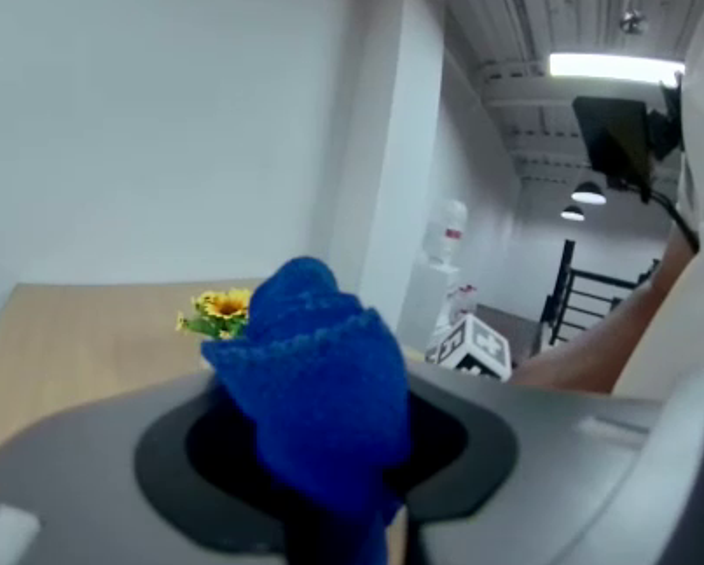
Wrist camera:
Question: From where this photo was taken, how far away is point 472,256? Answer in a sentence.
Answer: The depth is 318.1 centimetres.

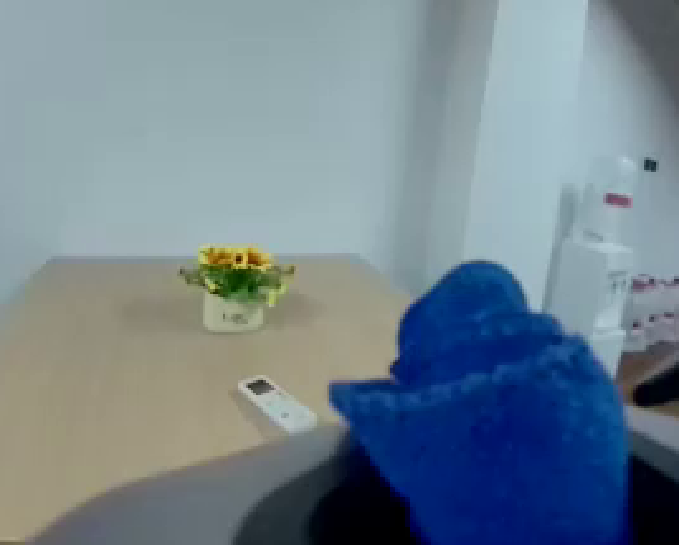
Question: From where this photo was taken, how far away is point 449,122? Answer in a sentence.
Answer: The depth is 126.0 centimetres.

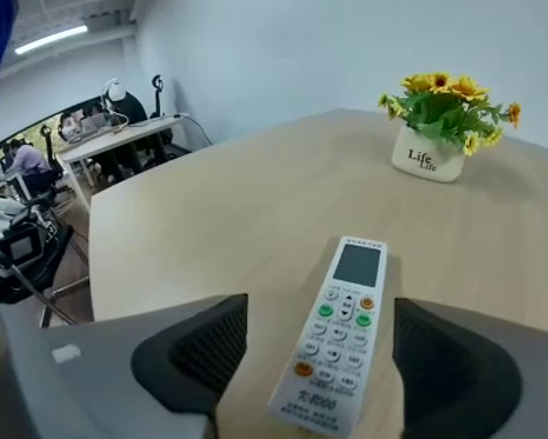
Question: From where this photo was taken, how far away is point 294,142? Answer in a sentence.
Answer: The depth is 46.7 centimetres.

